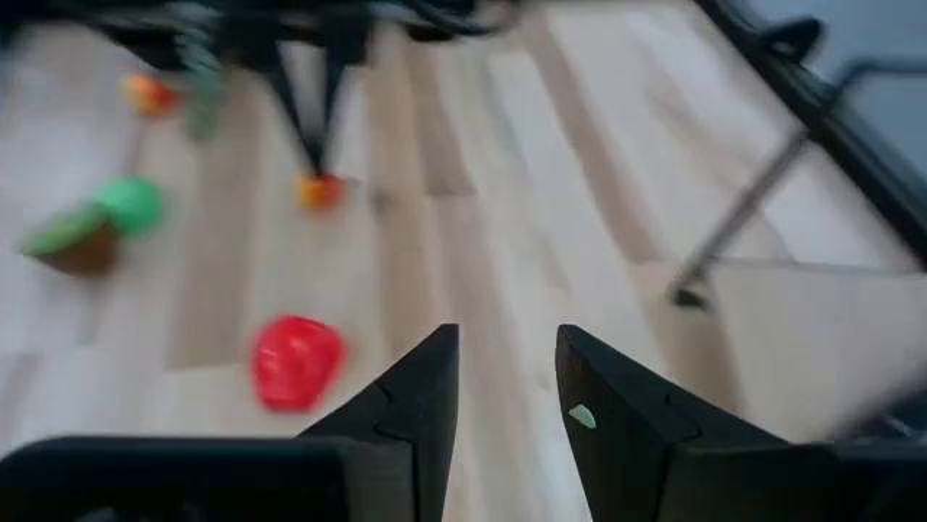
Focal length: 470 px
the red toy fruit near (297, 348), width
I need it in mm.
Around 47 millimeters across.
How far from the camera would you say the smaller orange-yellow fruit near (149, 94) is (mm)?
Roughly 397 millimeters from the viewpoint.
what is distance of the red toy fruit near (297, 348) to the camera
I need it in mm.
Approximately 268 millimeters.
